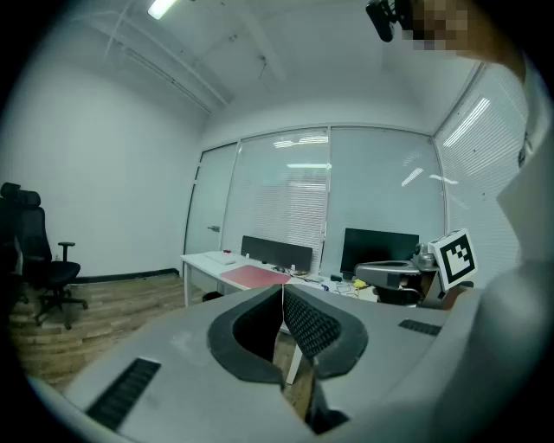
In terms of distance from the camera, does point (211, 245) exceed point (338, 205)? Answer: Yes.
Check: point (205, 111) nearer than 1.2 m to camera? Answer: No.
Quick one: point (344, 221) or point (247, 257), which is farther out from the camera? Use a full sentence. Answer: Comparing point (247, 257) with point (344, 221), the object at greater depth is point (247, 257).
